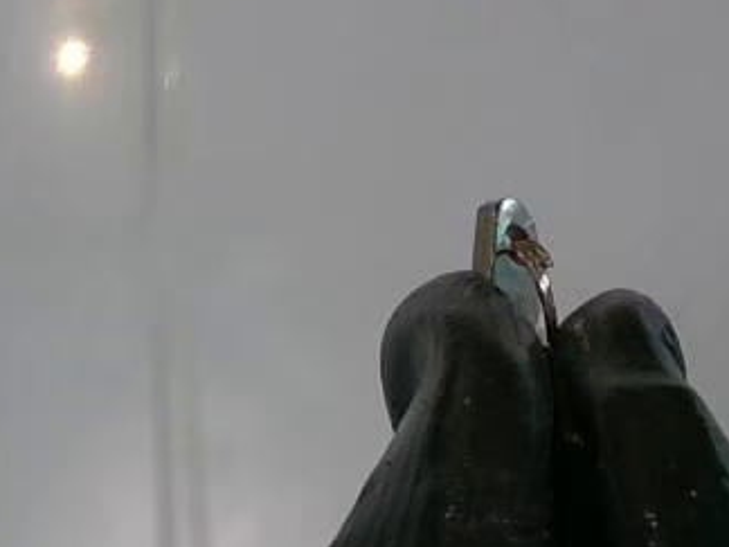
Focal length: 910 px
the point at (235, 534) depth value (cm): 14.2
measured distance the point at (658, 397) to the point at (235, 505) (cm): 9.1
depth at the point at (235, 505) (cm): 14.5
camera distance the point at (421, 361) minus the point at (705, 534) (cm): 2.5
the point at (232, 383) depth value (cm): 15.9
distance camera to the point at (658, 397) (cm): 6.9
the point at (235, 534) distance from the point at (532, 530) (cm): 9.0
depth reading for the point at (532, 530) (cm): 6.1
